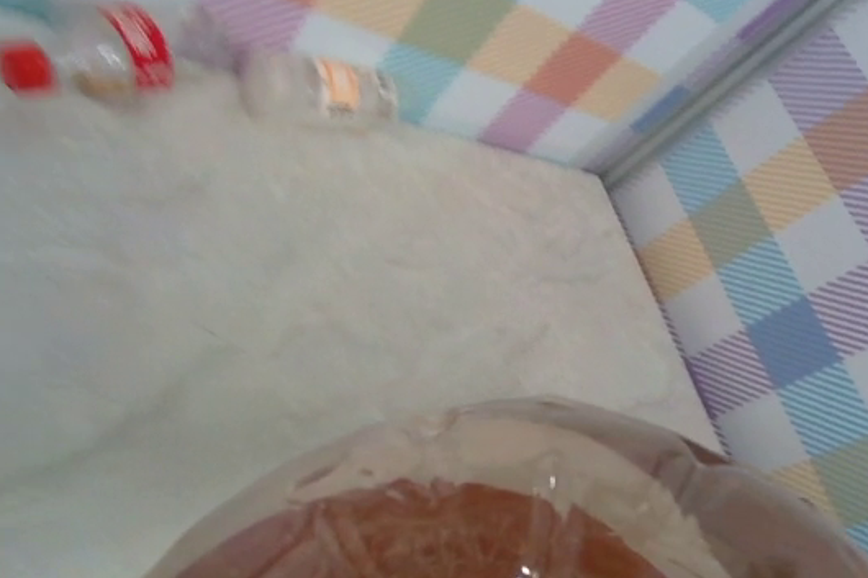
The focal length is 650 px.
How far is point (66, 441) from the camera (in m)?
0.35
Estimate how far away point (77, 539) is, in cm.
32.9
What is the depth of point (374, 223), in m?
0.59
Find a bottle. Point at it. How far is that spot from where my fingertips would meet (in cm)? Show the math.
Where the fingertips would meet: pixel (512, 564), depth ≈ 9.3 cm
Bottle: pixel (298, 89), depth ≈ 53.7 cm
Forward = object depth - fingertip depth = 53.7 - 9.3 = 44.4 cm
Right of the fingertips ≈ -17.5 cm
Down from the fingertips ≈ -23.0 cm
Straight-line distance = sqrt(forward^2 + right^2 + down^2) = sqrt(44.4^2 + (-17.5)^2 + (-23.0)^2) = 53.0 cm
